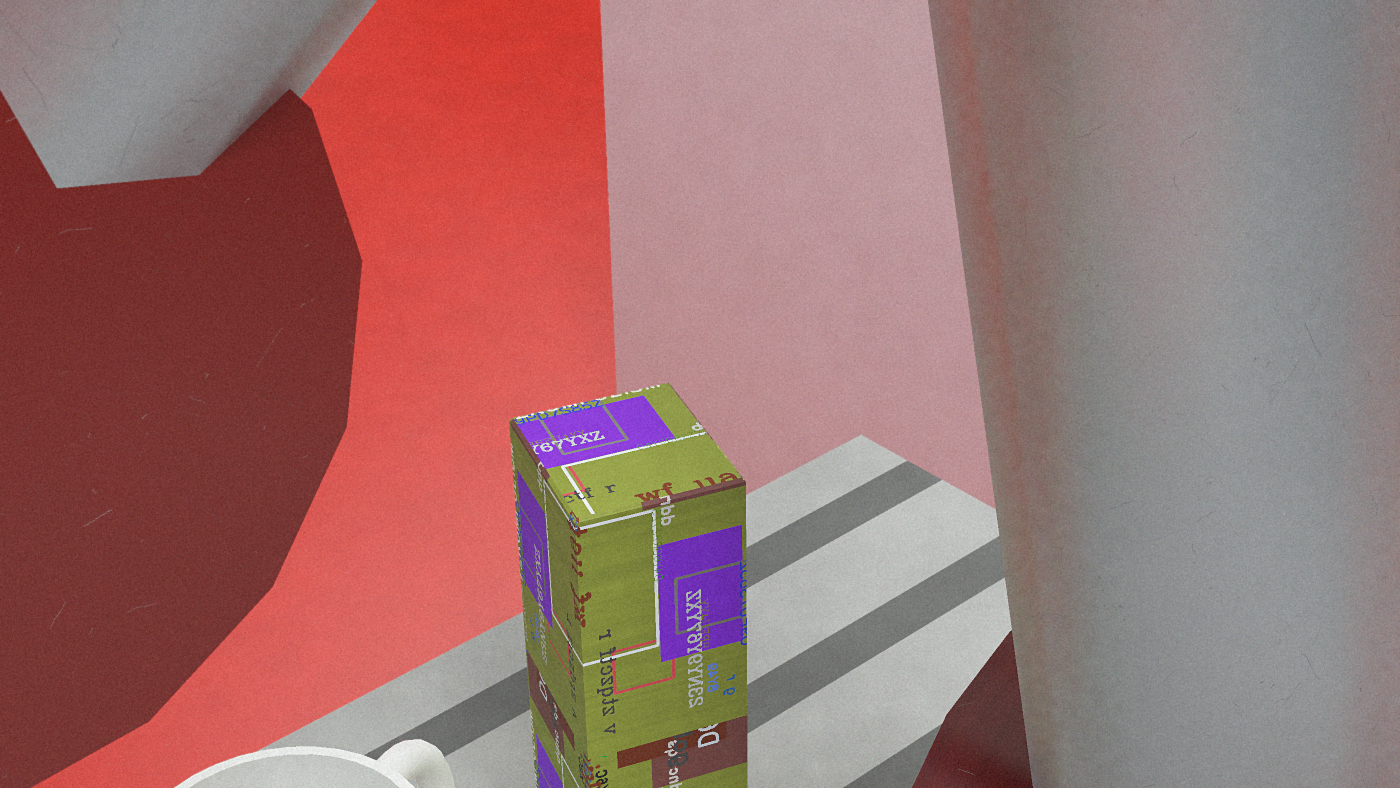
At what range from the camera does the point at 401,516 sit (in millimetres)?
2249

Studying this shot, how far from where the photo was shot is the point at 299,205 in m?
0.25

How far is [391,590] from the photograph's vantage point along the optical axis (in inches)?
84.28

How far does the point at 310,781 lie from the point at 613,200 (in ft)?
5.39

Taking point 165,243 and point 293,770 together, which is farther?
point 293,770

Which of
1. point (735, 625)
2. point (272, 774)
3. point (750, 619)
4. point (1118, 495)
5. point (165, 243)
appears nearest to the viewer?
point (165, 243)

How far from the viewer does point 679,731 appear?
520 mm

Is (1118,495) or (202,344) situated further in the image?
(1118,495)

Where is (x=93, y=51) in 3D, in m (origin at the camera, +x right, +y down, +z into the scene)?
(-0.061, -0.035, 0.220)

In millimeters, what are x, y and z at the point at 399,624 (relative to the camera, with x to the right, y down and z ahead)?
(-289, 222, 2094)

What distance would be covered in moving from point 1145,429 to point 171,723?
1.78 m

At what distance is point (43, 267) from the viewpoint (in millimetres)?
231

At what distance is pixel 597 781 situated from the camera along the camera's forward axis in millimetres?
518

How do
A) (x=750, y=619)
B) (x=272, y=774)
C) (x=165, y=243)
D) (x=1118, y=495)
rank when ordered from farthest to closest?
(x=750, y=619), (x=272, y=774), (x=1118, y=495), (x=165, y=243)

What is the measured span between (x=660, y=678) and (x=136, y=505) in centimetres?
26.9

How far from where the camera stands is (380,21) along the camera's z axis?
3.40m

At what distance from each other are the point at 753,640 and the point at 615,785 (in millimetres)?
226

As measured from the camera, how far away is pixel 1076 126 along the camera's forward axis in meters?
0.28

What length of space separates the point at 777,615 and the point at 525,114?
2.41 metres

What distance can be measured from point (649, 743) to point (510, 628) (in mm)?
239

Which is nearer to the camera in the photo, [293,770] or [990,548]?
[293,770]

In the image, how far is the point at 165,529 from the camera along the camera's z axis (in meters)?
0.26

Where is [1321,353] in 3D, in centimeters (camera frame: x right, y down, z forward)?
(8.5, -0.6, 29.6)
